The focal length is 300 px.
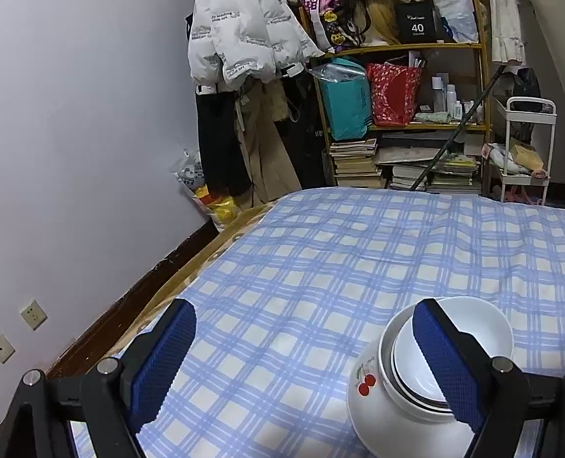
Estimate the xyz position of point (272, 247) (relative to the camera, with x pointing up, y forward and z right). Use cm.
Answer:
(-3.4, 56.1, -1.8)

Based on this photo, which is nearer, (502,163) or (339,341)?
(339,341)

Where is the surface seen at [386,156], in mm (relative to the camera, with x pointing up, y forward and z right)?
(305, 1183, 432)

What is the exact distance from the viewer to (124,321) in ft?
3.656

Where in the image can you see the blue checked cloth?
[358, 254]

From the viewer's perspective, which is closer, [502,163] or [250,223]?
[250,223]

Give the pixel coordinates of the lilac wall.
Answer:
(40, 122)

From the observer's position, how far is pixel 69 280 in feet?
3.053

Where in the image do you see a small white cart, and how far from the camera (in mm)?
[530, 147], 806 mm

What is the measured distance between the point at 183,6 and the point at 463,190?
5.154 ft

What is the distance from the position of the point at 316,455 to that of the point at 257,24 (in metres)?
1.073

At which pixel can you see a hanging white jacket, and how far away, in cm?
[241,30], 78.6 cm

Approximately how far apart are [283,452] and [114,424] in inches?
10.78

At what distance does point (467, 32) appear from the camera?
75.3cm

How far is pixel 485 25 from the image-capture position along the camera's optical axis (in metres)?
0.702

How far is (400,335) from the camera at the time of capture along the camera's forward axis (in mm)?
257

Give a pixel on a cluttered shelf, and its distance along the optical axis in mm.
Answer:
(407,98), 1001 mm

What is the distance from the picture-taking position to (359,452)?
0.229m

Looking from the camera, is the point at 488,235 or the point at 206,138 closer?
the point at 488,235

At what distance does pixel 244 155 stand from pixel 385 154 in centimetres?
59.1

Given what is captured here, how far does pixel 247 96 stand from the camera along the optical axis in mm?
1108

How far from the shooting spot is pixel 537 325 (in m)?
0.271
